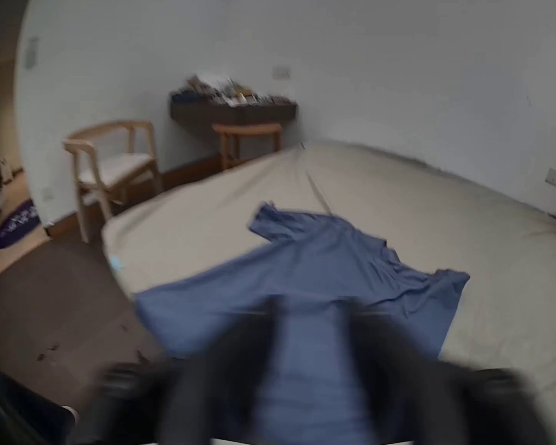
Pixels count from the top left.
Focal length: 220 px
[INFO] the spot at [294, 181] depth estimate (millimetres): 837
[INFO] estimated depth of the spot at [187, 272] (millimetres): 440
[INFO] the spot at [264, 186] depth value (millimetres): 786
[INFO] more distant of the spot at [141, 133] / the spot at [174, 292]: spot at [141, 133]
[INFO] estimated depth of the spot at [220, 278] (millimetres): 434
